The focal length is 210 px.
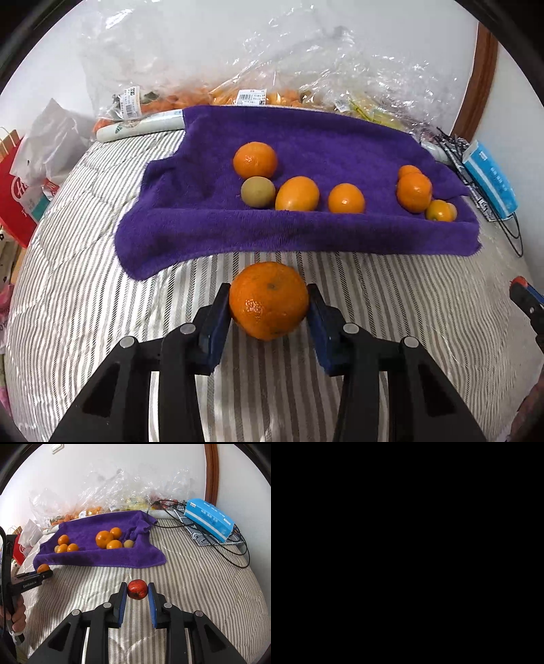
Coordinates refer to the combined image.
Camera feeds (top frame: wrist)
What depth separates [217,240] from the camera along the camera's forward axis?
139mm

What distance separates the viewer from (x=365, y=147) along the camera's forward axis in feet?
0.86

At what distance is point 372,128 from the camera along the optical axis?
0.867 ft

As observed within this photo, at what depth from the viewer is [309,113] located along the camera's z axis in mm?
255

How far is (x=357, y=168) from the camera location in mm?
229

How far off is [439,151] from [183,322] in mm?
475

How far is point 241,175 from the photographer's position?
0.604ft

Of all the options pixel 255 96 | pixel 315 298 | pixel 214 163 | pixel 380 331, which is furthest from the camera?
pixel 255 96

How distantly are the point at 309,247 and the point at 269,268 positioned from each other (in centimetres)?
5.4

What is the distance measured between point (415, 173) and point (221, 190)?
0.658 ft

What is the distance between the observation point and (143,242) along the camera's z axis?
12.3cm

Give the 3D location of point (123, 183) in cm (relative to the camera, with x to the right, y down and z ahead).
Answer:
(-17.4, -6.3, 20.1)

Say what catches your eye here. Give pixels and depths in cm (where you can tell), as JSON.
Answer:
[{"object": "purple towel", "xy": [306, 143], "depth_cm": 25.2}, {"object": "striped bedding", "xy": [84, 272]}]

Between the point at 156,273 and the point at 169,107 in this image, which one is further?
the point at 169,107

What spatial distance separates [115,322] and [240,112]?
0.28m

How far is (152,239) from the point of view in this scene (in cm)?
12.4

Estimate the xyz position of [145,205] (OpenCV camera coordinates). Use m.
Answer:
(-0.088, -0.022, 0.130)

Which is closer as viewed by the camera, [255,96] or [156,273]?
[156,273]
